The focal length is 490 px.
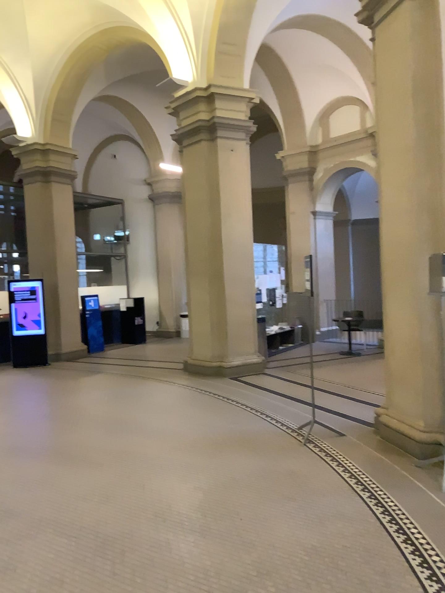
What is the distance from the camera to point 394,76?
4.42m

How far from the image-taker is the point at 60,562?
2.86 meters

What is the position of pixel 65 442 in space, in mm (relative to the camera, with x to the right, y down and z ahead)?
(-1558, 1517, 4906)

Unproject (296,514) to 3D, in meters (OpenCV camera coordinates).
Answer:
(0.50, 1.51, 3.31)

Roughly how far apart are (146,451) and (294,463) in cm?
138

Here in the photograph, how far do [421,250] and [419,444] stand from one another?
167cm

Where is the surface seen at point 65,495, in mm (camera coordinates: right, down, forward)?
(-1184, 1556, 3730)

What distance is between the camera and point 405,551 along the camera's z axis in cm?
282

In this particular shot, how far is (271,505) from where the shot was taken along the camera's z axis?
11.3 feet

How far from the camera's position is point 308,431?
494 cm

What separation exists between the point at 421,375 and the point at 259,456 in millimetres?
1577

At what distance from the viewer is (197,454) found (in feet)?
14.7

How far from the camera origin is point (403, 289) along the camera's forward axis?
4.42 m

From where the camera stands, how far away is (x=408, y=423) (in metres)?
4.41

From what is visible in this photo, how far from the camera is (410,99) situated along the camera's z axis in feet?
13.9

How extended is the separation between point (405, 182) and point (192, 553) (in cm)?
337
